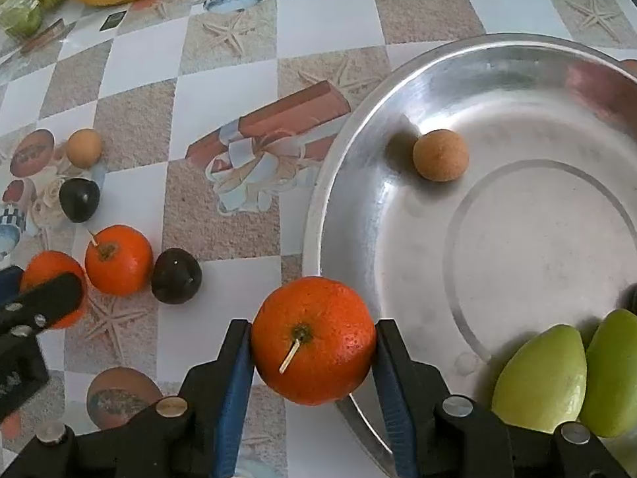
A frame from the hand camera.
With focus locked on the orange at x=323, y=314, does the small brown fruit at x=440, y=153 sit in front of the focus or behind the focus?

behind the focus

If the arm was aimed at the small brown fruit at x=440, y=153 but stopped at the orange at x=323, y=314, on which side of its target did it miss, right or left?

left

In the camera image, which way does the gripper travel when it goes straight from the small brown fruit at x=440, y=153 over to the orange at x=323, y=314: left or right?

left

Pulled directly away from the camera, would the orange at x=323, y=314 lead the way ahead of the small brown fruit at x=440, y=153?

no

